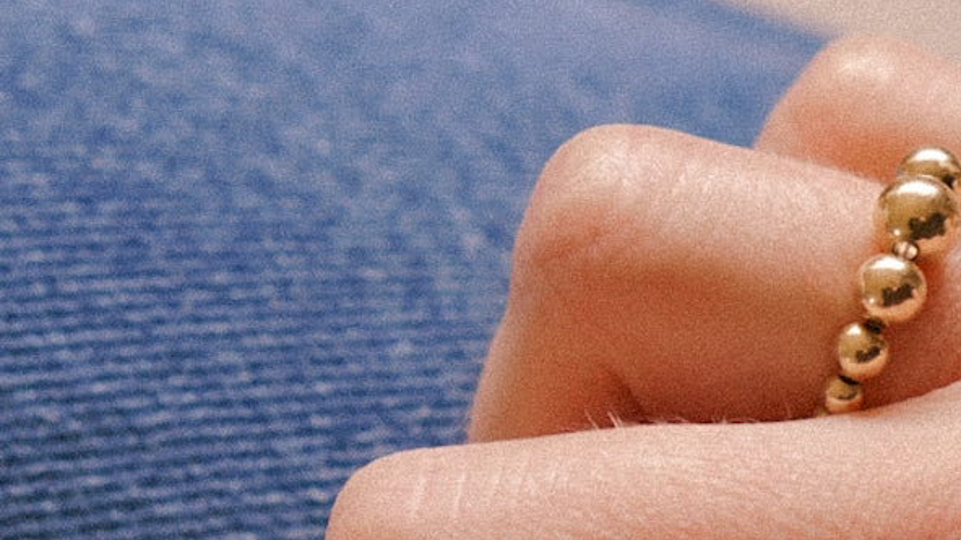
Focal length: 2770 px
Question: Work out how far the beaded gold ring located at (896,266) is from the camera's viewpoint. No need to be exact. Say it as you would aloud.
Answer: one hundred seventy-one millimetres

